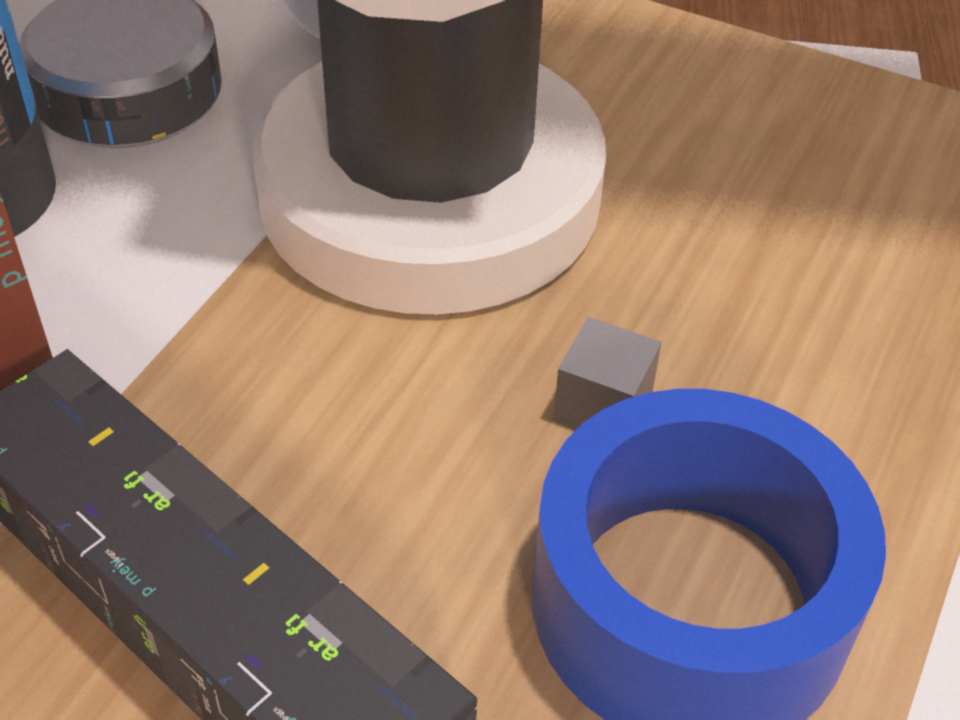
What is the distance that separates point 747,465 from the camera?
438 millimetres

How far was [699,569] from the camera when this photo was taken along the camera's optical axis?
17.62 inches

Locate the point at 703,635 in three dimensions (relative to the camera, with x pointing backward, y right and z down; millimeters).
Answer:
(-376, 63, 78)

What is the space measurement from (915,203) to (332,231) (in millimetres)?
254

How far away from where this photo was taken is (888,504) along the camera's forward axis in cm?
46.8

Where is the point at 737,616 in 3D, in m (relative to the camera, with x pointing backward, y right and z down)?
(-0.436, 0.084, 0.084)

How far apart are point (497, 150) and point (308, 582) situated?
0.195 m

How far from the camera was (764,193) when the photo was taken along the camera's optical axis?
57.8 cm

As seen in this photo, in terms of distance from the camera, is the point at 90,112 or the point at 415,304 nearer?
the point at 415,304

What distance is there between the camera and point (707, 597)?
1.445ft

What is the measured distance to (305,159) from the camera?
532 millimetres

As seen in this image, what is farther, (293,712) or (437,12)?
(437,12)

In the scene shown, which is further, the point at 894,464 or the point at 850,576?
the point at 894,464

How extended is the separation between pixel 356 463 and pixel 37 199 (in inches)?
7.46

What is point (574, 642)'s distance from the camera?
0.396 m

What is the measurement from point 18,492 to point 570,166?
0.245 m

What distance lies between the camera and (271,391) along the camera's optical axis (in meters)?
0.496
